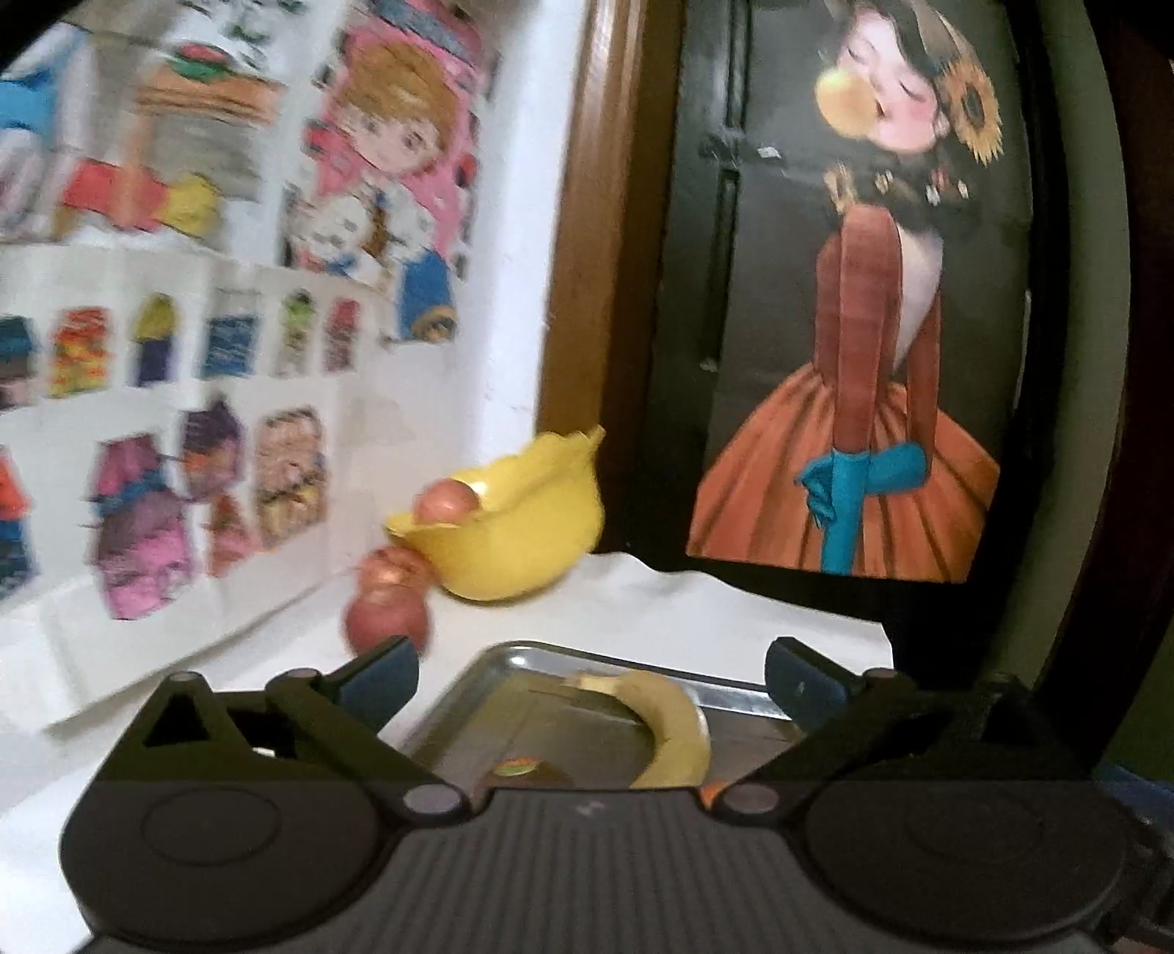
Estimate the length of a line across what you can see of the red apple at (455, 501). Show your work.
Real size ~ 6.4 cm
Endpoints: (413, 503), (479, 500)
Size in the image = sqrt((479 - 413)**2 + (503 - 500)**2) = 66 px
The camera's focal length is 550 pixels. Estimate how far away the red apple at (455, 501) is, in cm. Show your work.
Depth = focal length * real size / size in the image = 550 * 6.4 / 66 = 53.3 cm
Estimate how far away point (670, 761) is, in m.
0.283
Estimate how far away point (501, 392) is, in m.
0.647
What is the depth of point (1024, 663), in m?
0.794
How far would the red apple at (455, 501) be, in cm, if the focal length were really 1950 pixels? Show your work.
Depth = focal length * real size / size in the image = 1950 * 6.4 / 66 = 189.1 cm
